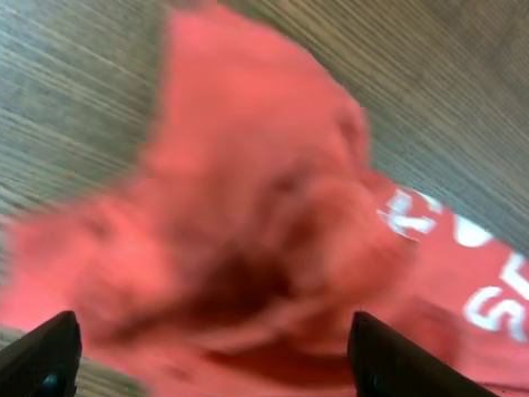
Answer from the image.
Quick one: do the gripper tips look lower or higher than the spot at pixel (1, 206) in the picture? Lower.
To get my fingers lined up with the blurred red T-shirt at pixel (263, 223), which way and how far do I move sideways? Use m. 0.024 m to the right.
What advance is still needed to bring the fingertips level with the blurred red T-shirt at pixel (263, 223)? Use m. 0.088 m.
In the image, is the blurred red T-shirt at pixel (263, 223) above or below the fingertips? Above.
